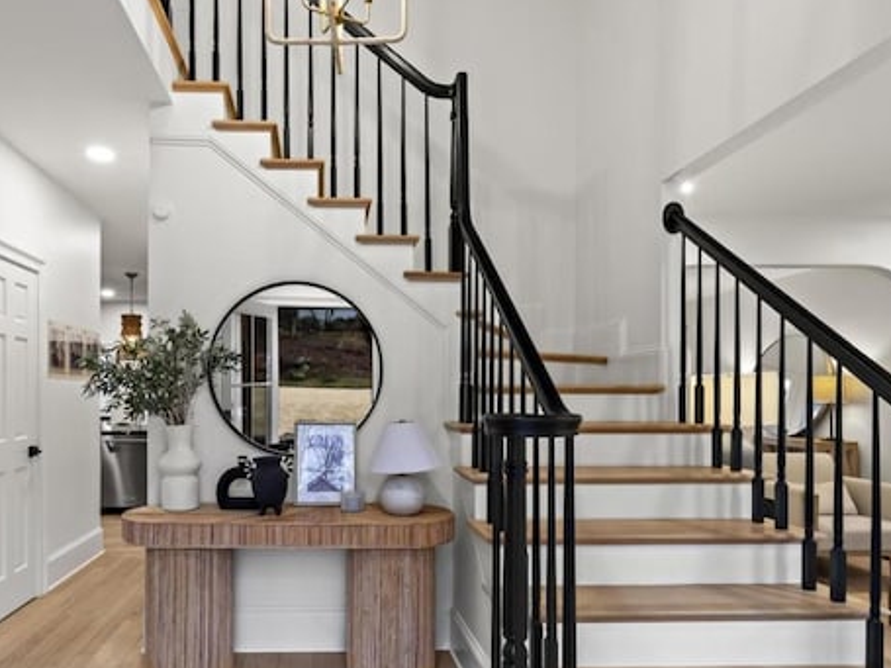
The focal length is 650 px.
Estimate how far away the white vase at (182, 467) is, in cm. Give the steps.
Edge pixels: (179, 424), (179, 511)
Real size ≈ 38.0 cm
Size in the image = 511 − 424 = 87 px
Depth = focal length × real size ÷ size in the image = 650 × 38.0 ÷ 87 = 283.9 cm
